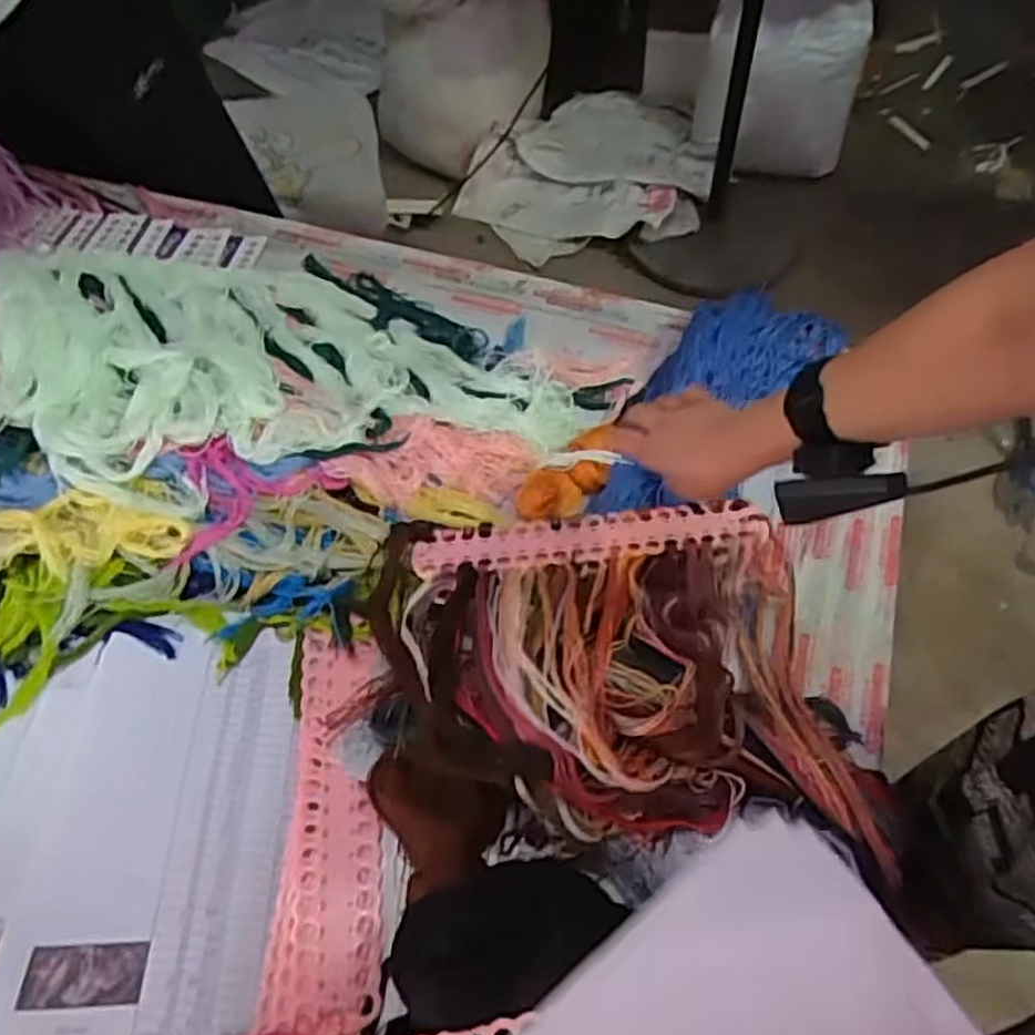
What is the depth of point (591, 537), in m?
0.70
